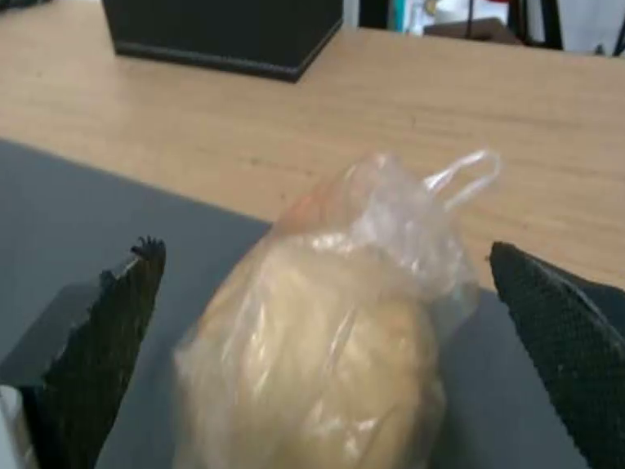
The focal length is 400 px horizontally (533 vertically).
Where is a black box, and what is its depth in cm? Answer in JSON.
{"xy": [261, 18], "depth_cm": 32.0}
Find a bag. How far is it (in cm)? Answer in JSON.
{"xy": [310, 404], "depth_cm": 9.4}
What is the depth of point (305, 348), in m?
0.096
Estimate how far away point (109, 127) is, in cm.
29.3
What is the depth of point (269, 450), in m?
0.097
